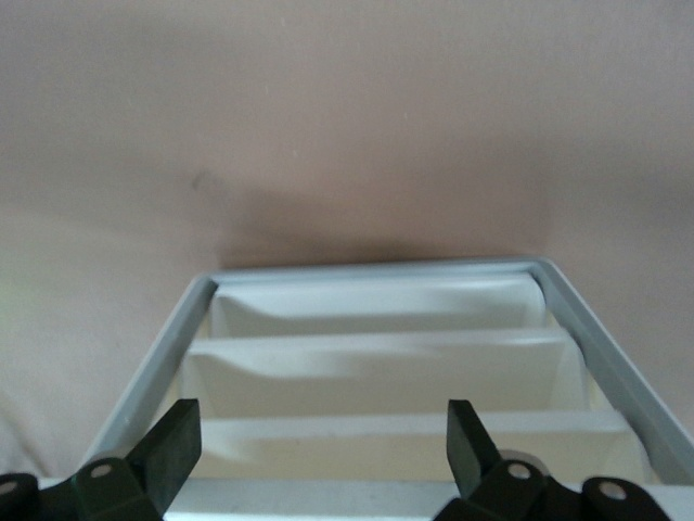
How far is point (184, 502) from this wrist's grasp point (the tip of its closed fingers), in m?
0.064

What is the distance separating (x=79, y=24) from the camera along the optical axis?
0.262 metres

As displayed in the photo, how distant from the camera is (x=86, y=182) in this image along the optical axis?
31.8 cm

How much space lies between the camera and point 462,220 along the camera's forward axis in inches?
12.63

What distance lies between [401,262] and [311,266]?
7.4cm

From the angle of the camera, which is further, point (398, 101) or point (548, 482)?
point (398, 101)

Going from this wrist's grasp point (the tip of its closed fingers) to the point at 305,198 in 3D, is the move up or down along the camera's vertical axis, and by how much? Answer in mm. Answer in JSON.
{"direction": "up", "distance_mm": 113}

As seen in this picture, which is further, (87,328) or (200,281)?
(87,328)

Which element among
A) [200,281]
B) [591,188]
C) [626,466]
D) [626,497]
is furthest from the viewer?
[200,281]

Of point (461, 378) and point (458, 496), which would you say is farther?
point (461, 378)

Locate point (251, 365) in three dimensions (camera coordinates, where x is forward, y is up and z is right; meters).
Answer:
(0.281, -0.067, -0.066)

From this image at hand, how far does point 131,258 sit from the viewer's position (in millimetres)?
352

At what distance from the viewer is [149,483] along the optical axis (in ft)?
0.377

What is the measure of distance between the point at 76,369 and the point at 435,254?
377mm

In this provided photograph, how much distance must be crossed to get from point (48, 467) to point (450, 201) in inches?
22.79

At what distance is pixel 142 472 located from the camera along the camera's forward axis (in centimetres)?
11.4

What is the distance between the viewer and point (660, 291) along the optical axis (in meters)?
0.347

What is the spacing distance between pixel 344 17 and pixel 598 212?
0.227 metres

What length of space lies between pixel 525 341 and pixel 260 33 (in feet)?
0.832

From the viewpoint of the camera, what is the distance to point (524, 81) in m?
0.268

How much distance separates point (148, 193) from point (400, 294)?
0.688 feet

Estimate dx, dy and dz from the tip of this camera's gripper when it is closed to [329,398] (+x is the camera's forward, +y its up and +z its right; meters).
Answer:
(0.122, -0.029, -0.004)

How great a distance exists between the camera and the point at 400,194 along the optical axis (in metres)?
0.312

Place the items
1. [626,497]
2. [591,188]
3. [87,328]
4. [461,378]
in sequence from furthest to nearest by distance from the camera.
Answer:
[87,328] > [591,188] > [461,378] > [626,497]

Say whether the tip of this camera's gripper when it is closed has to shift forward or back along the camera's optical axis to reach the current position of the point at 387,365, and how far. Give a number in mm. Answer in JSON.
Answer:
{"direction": "forward", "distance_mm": 109}

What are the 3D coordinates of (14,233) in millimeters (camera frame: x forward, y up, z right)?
(344, 26, -277)

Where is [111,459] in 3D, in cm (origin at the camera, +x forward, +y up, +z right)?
(11.1, -5.2, -6.4)
